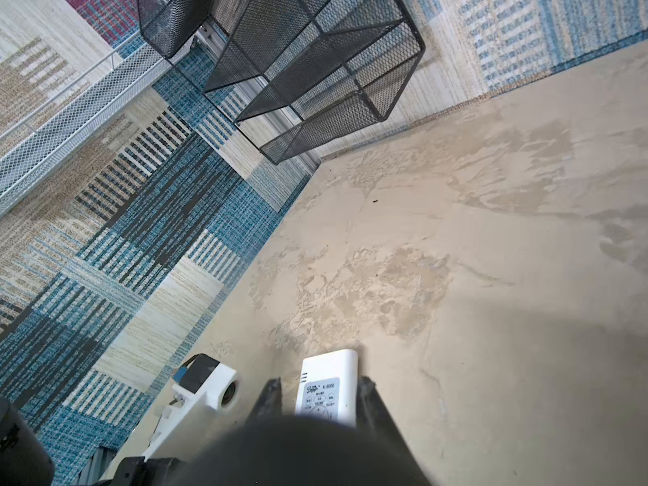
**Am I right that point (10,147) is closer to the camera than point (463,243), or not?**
no

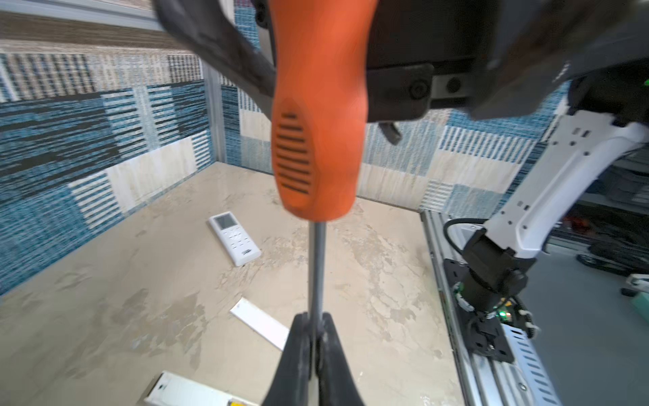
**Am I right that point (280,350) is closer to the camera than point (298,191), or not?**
no

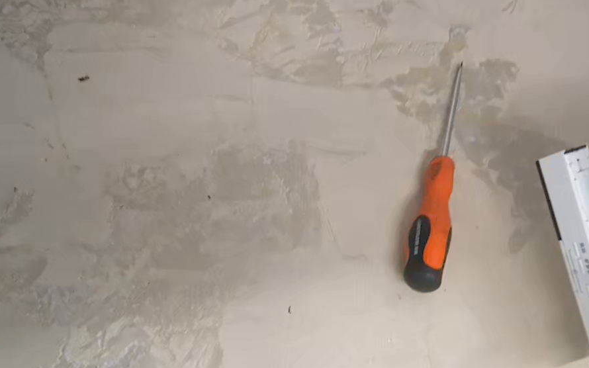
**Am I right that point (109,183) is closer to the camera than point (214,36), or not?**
yes

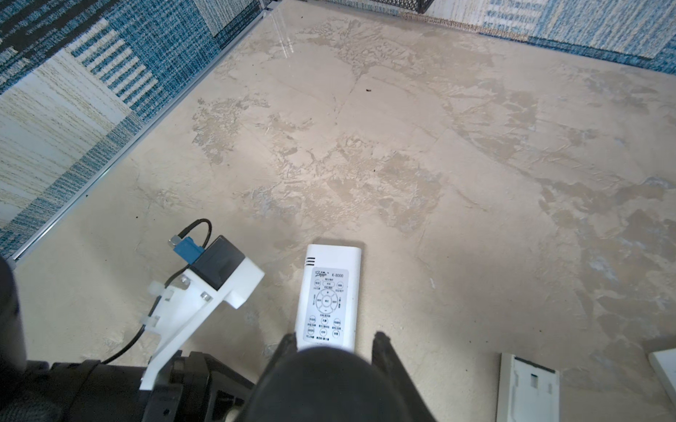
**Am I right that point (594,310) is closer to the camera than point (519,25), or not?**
yes

